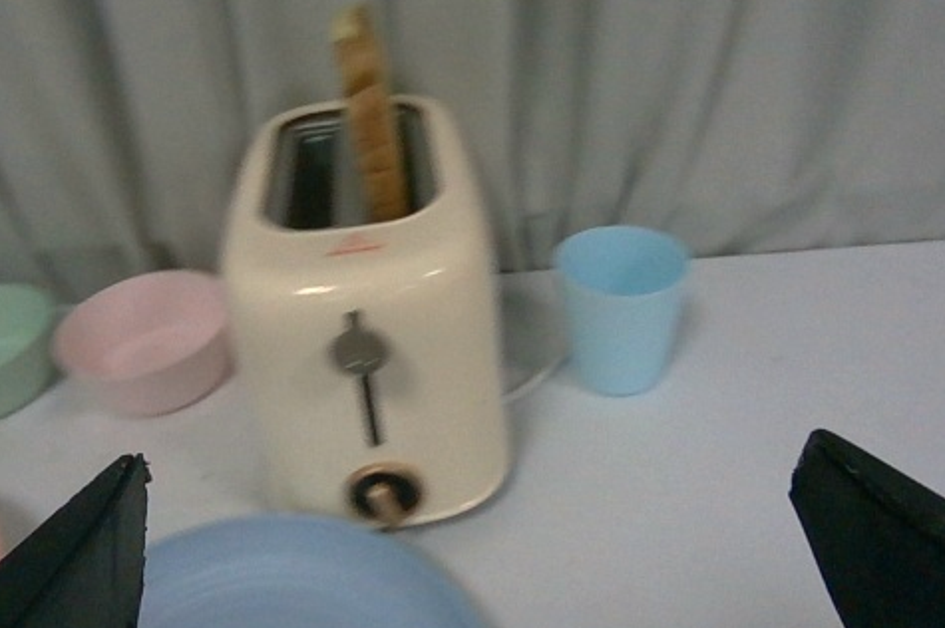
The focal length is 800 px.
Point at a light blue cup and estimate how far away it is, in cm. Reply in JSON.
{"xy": [623, 273], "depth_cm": 48.4}
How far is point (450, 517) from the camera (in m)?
0.42
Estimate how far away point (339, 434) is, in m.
0.37
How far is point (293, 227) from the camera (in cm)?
38.4
